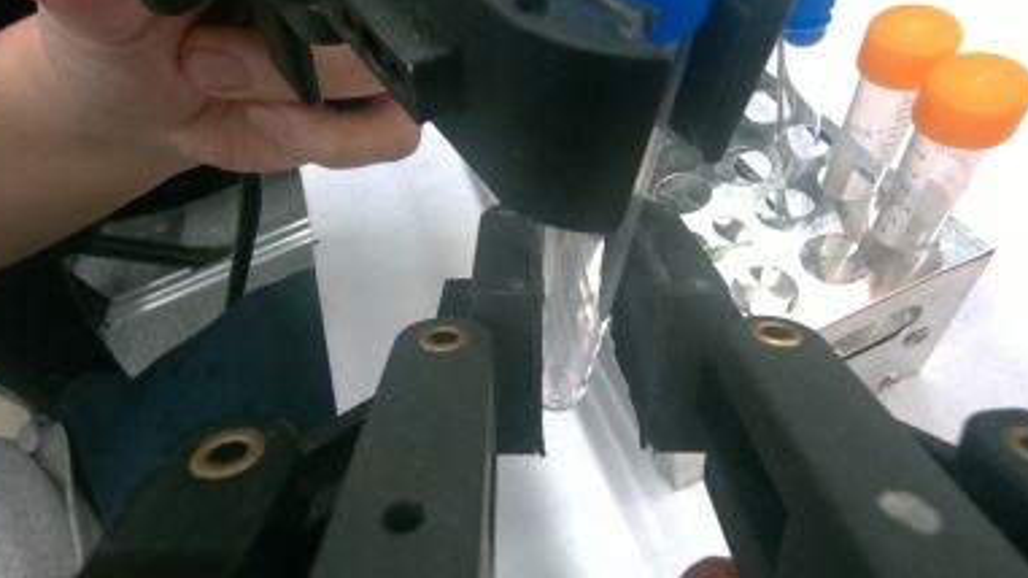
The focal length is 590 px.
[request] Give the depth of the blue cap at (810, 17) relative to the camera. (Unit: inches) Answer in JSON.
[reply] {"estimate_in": 6.5}
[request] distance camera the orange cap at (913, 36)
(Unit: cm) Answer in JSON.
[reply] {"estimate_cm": 13.9}
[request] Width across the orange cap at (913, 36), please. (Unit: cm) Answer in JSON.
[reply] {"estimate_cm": 1.8}
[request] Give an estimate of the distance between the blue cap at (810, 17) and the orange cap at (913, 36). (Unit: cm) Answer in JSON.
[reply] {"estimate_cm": 3.2}
